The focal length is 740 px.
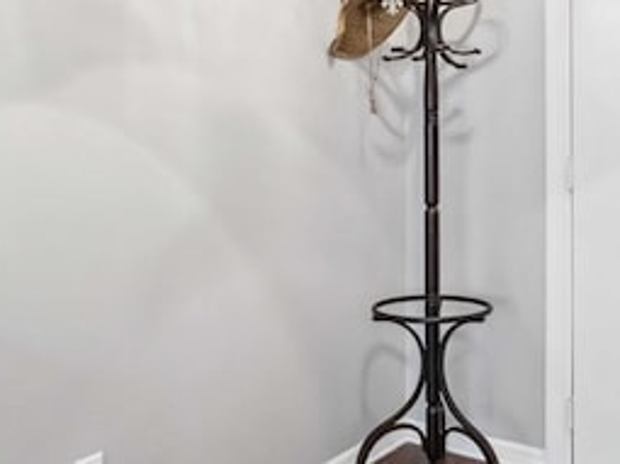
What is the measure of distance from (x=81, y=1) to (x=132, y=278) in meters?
0.66

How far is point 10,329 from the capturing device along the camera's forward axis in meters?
1.64

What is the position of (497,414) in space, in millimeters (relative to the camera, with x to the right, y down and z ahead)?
(679, 645, 2646)

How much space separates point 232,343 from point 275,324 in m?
0.18

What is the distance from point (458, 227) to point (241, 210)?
2.93ft

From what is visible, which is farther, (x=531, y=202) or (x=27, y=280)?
(x=531, y=202)

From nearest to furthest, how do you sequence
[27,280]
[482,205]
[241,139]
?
1. [27,280]
2. [241,139]
3. [482,205]

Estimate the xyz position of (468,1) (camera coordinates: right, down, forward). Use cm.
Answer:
(50, -72, 221)

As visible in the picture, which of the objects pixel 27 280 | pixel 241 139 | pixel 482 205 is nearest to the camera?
pixel 27 280

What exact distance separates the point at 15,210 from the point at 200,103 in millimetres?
580

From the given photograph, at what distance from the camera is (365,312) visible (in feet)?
8.70

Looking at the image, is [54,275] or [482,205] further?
[482,205]

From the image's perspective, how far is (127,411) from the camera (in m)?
1.89

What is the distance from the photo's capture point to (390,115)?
8.82ft

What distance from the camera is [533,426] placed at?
2554 millimetres

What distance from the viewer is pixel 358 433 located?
2649mm

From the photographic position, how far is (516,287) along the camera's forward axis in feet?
8.35

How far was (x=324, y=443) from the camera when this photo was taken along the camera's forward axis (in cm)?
250

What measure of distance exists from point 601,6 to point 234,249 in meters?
1.40

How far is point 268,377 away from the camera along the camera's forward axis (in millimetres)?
2278

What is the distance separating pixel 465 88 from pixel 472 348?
0.95 m

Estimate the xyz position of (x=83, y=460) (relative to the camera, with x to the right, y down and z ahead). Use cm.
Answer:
(-50, 51, 180)

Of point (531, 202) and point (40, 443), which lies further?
point (531, 202)
